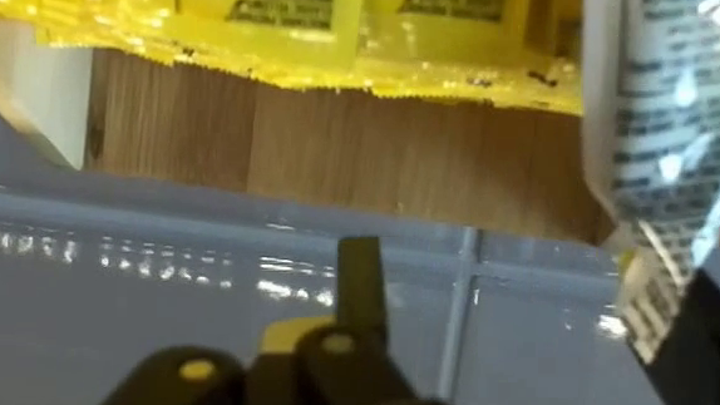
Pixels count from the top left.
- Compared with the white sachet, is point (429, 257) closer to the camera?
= No.
